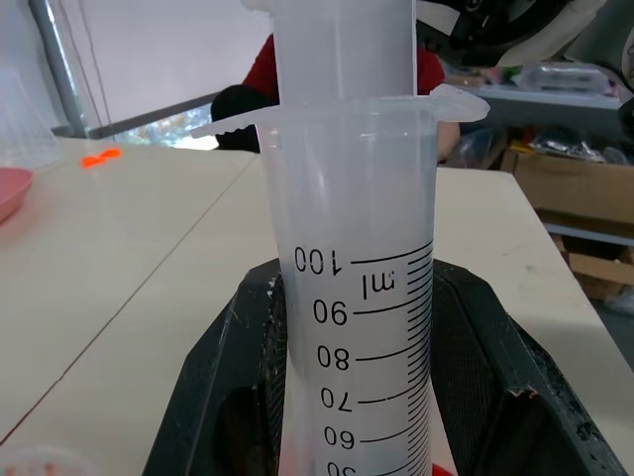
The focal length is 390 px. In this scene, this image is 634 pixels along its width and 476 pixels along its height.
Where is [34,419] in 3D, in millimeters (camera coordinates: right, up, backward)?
(-172, -109, -233)

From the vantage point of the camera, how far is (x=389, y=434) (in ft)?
0.28

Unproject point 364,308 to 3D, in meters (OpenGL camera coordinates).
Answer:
(0.009, -0.013, -0.074)

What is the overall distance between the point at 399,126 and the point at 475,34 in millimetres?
127

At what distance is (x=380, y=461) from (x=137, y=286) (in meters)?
0.30

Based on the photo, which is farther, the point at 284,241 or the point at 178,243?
the point at 178,243

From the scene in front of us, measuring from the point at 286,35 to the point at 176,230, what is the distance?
1.225ft

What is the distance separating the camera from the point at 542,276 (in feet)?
1.20

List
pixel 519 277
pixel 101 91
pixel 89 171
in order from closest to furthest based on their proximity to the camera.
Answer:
pixel 519 277
pixel 89 171
pixel 101 91

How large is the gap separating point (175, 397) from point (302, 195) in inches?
1.58

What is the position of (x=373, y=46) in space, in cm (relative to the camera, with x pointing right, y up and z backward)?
(1.0, 3.5, -7.1)

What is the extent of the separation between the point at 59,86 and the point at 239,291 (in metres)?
1.02

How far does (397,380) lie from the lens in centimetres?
8.0

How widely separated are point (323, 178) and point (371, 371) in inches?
1.55

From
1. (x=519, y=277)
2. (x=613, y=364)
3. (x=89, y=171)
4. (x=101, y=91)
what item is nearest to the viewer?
(x=613, y=364)

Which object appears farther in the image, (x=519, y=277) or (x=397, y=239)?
(x=519, y=277)

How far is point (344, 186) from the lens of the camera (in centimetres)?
7.0

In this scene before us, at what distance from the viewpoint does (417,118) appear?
70mm

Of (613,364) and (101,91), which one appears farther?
(101,91)

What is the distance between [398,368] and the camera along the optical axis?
0.261ft

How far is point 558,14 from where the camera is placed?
15.8 cm

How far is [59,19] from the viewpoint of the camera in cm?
82.7

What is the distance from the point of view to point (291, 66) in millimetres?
75
